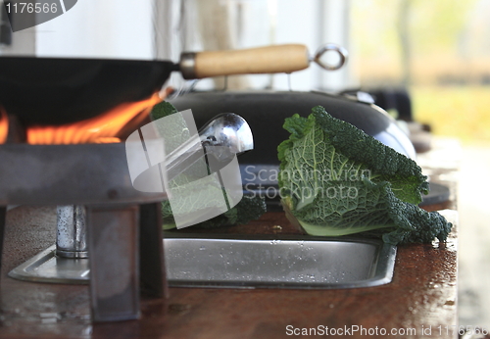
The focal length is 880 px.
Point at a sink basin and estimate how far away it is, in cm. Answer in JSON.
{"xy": [244, 262], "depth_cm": 98.3}
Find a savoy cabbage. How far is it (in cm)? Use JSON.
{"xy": [353, 184], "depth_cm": 95.1}
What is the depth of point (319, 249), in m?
0.973
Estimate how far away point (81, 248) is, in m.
0.894
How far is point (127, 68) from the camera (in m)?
0.729
